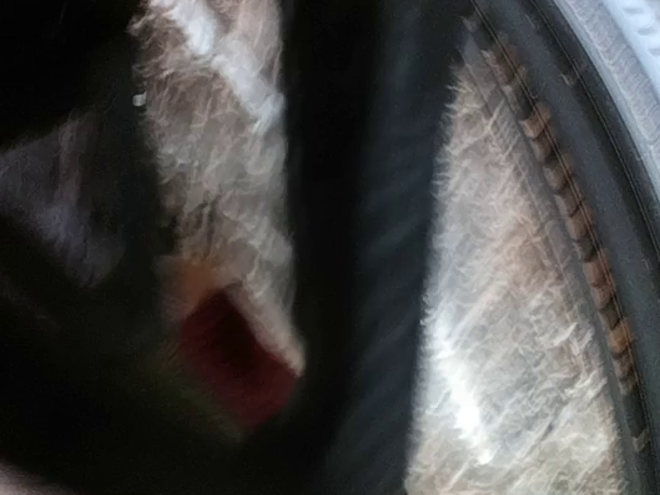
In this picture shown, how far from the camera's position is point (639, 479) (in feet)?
0.35

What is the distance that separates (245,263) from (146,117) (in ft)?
0.17

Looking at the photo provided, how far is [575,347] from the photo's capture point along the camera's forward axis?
0.368 ft

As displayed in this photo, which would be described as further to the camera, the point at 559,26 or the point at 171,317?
the point at 559,26

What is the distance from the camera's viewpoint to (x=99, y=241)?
0.334 feet

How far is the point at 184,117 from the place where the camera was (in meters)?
0.11

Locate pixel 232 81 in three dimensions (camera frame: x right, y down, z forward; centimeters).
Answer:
(-2.8, -4.7, 11.5)

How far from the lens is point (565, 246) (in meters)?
0.12

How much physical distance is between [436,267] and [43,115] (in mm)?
114

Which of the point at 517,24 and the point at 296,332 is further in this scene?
the point at 517,24

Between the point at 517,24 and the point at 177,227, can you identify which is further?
the point at 517,24

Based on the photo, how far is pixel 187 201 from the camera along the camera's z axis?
108 mm

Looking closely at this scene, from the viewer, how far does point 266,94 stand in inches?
4.52

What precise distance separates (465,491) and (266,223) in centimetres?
9.2

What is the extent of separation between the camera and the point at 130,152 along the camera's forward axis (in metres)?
0.11

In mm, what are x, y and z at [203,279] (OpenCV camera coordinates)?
(-32, 8, 105)

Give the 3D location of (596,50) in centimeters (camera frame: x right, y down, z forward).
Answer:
(10.2, -7.7, 13.0)

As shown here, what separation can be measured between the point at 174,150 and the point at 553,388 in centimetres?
12.7

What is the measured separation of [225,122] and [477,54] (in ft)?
0.27

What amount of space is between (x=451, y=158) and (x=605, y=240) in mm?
59

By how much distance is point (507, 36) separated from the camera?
12.8 centimetres
